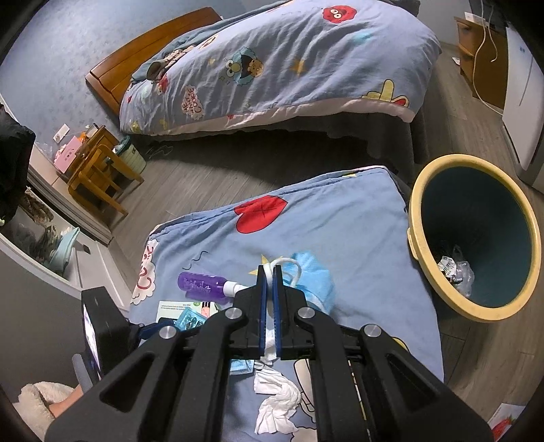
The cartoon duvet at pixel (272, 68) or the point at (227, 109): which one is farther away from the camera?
the point at (227, 109)

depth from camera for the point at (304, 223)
12.2 inches

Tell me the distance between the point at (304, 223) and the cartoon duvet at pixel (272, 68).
16.4 inches

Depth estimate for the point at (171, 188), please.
39.2 inches

